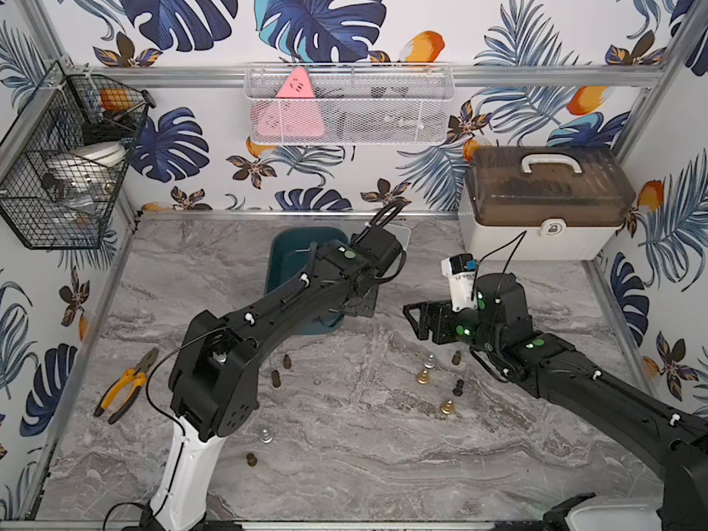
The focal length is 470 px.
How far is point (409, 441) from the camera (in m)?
0.876
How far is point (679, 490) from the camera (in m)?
0.436
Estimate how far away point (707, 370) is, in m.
0.851
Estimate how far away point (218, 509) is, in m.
0.805
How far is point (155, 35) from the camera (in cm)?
90.6
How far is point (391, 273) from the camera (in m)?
0.772
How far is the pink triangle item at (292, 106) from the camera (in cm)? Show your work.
Physical span ≈ 12.6 cm
Opposite edges: (292, 72), (292, 139)
Apparent span = 139 - 72 = 67 px
Distance = focal length × physical span / apparent span = 470 × 12.6 / 67 = 88.4 cm
